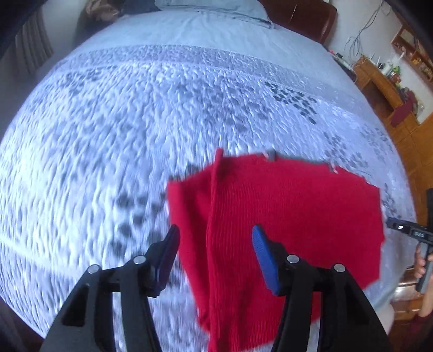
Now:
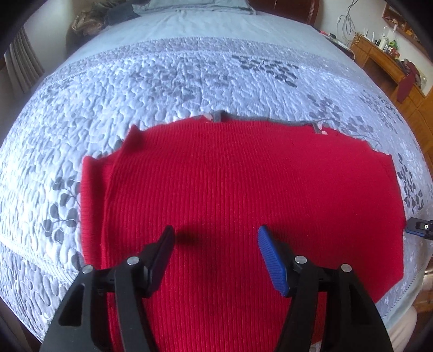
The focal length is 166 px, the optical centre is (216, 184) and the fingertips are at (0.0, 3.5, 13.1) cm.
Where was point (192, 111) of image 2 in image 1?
[249, 145]
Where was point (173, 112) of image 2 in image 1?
[233, 143]
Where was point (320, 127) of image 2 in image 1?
[333, 166]
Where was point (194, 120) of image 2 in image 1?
[257, 157]
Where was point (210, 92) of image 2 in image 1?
[256, 124]
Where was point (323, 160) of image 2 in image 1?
[335, 193]
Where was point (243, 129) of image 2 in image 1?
[288, 168]
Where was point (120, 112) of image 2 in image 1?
[180, 131]
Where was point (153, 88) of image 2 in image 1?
[206, 109]
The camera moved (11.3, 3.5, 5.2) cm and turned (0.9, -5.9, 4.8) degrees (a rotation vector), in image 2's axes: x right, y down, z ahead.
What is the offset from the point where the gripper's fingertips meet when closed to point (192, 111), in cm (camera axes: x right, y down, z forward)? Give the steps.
In image 1: (249, 145)
Lens distortion: small
With the camera's turn undone = (249, 145) rotated by (-0.9, 5.9, -4.8) degrees = (264, 143)
Parallax in x = 264 - 192 = 72 px
Pixels from centre = 264 - 216 = 48 px
Depth = (focal length · move right - pixels from centre · move ahead) / parallax = (166 · 11.3 - 48 · 5.2) / 72 = (1875.8 - 249.6) / 72 = 1626.2 / 72 = 22.6 cm
Right of the camera ≈ -3.5 cm
Down from the camera ≈ -10.7 cm
Offset = (right, down, depth) - fingertips = (-3.5, -10.7, 22.6) - (0.0, 3.5, 13.1) = (-3.5, -14.2, 9.5) cm
Would the fingertips close on that exact spot? no
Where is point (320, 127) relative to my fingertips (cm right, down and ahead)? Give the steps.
In image 1: (333, 166)
Lens distortion: too large to triangulate
Depth ≈ 22.4 cm
Right of the camera ≈ 17.2 cm
Down from the camera ≈ -9.3 cm
Offset = (right, down, depth) - fingertips = (17.2, -9.3, 22.4) - (0.0, 3.5, 13.1) = (17.2, -12.8, 9.3) cm
Would the fingertips close on that exact spot? no
